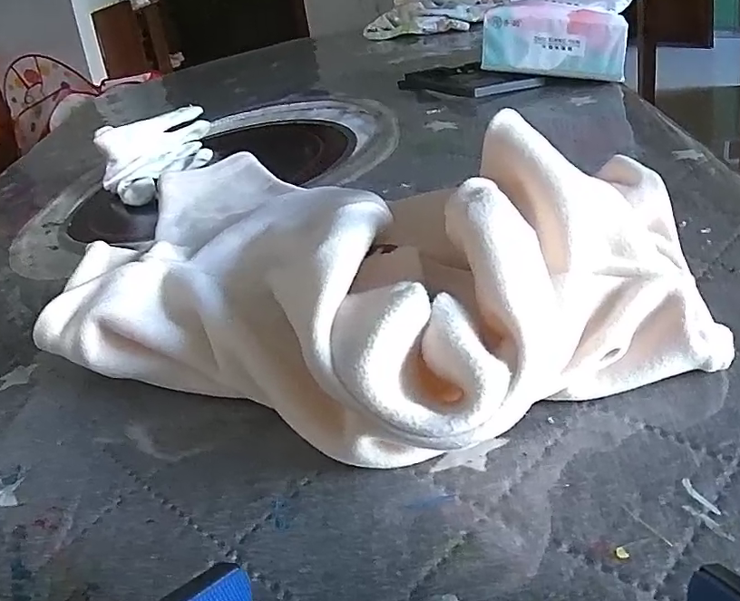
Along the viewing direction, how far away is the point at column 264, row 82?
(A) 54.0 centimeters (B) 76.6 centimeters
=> (B) 76.6 centimeters
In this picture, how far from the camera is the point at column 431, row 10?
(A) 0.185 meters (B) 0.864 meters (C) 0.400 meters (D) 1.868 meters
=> (B) 0.864 meters
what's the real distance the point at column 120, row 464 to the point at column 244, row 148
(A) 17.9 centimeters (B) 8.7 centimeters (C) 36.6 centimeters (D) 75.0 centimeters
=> (C) 36.6 centimeters
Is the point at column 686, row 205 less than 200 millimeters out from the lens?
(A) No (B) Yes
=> (A) No
